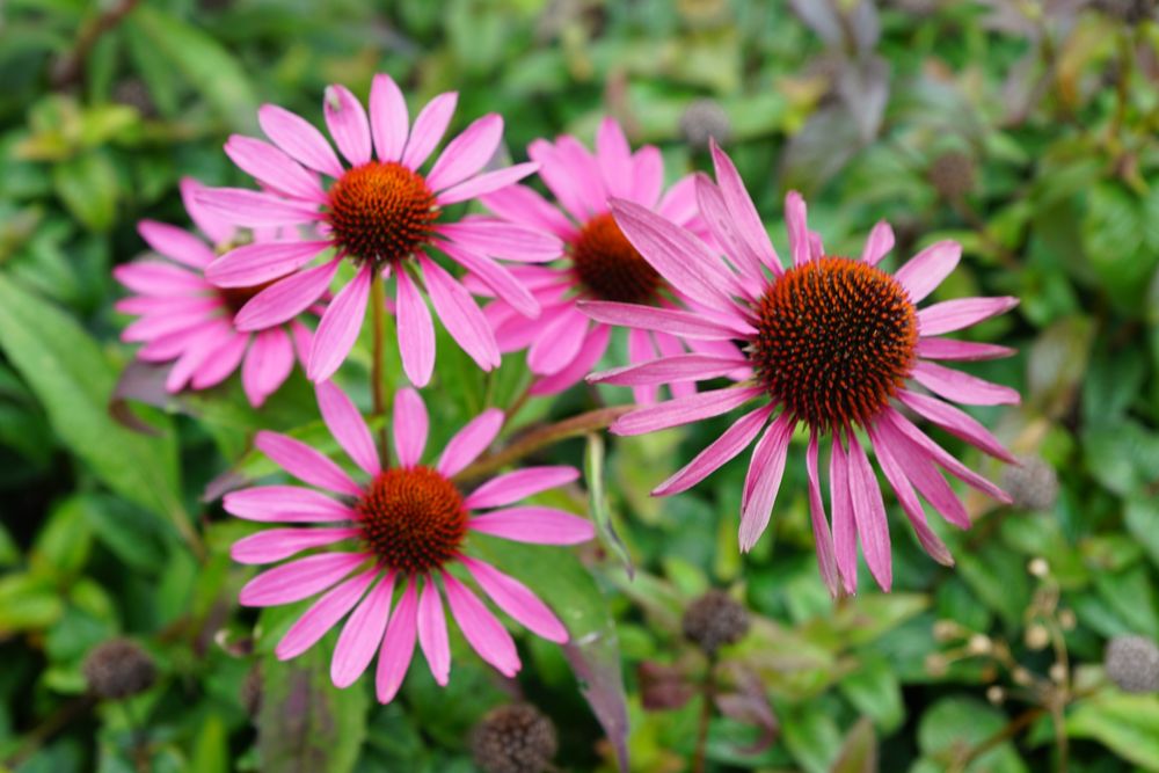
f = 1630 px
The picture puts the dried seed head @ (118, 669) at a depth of 42 cm.
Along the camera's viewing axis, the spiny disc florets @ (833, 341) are 33 cm out.
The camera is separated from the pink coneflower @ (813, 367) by 33 cm.
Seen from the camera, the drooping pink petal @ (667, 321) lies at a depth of 33 cm.
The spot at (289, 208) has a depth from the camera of 34 cm.
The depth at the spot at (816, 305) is 33 cm.
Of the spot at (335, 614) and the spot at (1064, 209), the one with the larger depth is the spot at (1064, 209).
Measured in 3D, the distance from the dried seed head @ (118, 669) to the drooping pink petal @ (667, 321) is 19 cm.
